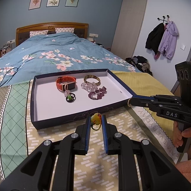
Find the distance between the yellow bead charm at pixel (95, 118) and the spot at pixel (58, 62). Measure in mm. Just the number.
558
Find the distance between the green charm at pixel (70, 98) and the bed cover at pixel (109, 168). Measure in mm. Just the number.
195
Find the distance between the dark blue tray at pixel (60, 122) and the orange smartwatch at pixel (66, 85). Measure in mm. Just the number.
109
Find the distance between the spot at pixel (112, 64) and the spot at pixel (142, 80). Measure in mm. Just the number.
421
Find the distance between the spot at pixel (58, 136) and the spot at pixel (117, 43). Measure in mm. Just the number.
2674
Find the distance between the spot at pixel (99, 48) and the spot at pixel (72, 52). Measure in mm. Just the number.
497
